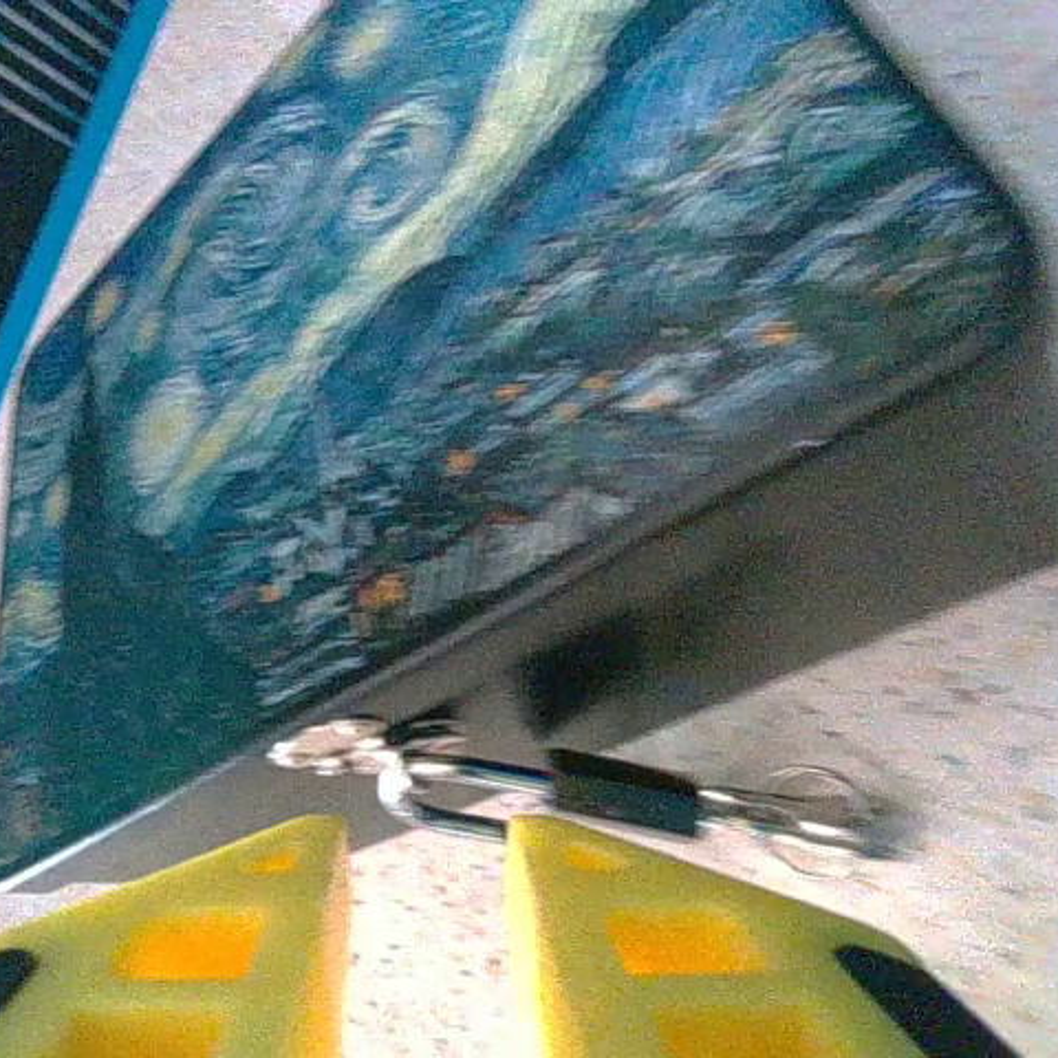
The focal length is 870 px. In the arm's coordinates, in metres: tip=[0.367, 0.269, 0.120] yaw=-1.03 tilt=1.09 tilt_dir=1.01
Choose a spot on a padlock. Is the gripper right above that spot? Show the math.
Padlock: at (600, 787)
Going straight down, the gripper lands at: (544, 870)
Offset right in the image ~ -0.017 m (measured in the arm's xy plane; from this camera angle, the point appears right of the landing spot)
Offset up in the image ~ 0.018 m
Image right, in the arm's axes = (cos(yaw), sin(yaw)) = (cos(-1.03), sin(-1.03)) = (0.515, -0.857)
Image up, in the arm's axes = (-sin(yaw), cos(yaw)) = (0.857, 0.515)
Move = offset right * image right + offset up * image up = -0.017 * (0.515, -0.857) + 0.018 * (0.857, 0.515) = (0.007, 0.024) m
Goal = tip + move = (0.367, 0.269) + (0.007, 0.024) = (0.374, 0.293) m
Length of the move = sqrt(0.007**2 + 0.024**2) = 0.025 m
Lined up (within 0.02 m)? 0.025 >= 0.02, so no
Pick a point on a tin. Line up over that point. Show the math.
Tin: at (545, 329)
Going straight down, the gripper lands at: (544, 870)
Offset right in the image ~ 0.010 m
Offset up in the image ~ 0.078 m
Image right, in the arm's axes = (cos(yaw), sin(yaw)) = (cos(-1.03), sin(-1.03)) = (0.515, -0.857)
Image up, in the arm's axes = (-sin(yaw), cos(yaw)) = (0.857, 0.515)
Move = offset right * image right + offset up * image up = 0.010 * (0.515, -0.857) + 0.078 * (0.857, 0.515) = (0.072, 0.032) m
Goal = tip + move = (0.367, 0.269) + (0.072, 0.032) = (0.439, 0.301) m
Length of the move = sqrt(0.072**2 + 0.032**2) = 0.079 m
Lined up to begin with (within 0.02 m)? 0.079 >= 0.02, so no
